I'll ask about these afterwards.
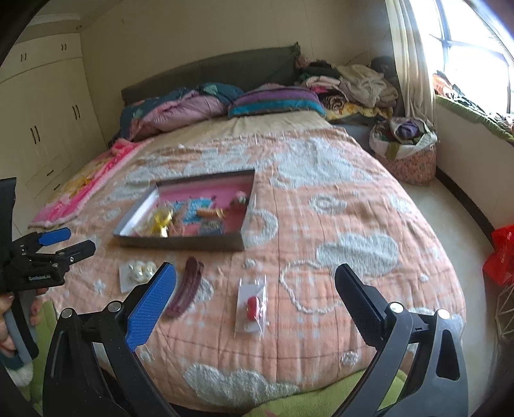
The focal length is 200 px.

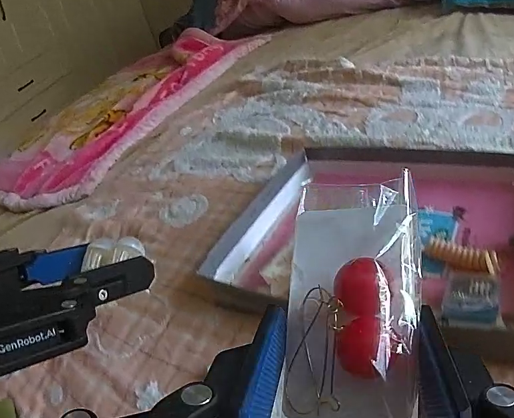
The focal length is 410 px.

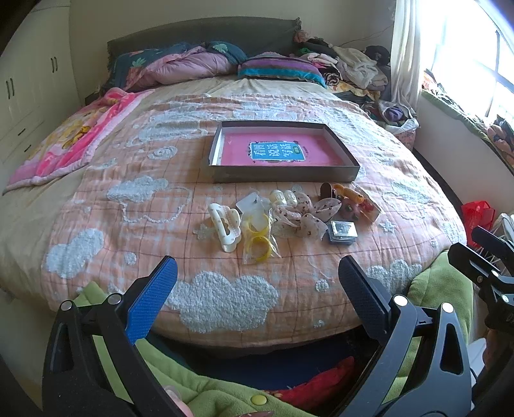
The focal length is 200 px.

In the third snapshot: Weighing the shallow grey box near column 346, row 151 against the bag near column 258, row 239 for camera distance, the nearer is the bag.
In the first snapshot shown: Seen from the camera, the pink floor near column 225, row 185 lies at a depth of 499 millimetres.
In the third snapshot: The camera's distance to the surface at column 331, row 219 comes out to 323 millimetres.
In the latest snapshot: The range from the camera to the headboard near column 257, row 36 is 1504 millimetres.
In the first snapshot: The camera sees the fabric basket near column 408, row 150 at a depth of 1007 millimetres.
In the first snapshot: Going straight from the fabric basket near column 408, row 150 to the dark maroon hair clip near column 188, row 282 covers 1457 millimetres.
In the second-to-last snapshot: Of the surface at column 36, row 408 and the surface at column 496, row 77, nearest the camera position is the surface at column 36, row 408.
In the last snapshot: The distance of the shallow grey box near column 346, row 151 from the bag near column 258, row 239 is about 309 millimetres.
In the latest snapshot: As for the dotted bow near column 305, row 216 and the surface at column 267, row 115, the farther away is the surface at column 267, row 115.
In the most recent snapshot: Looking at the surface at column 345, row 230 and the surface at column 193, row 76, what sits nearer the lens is the surface at column 345, row 230.
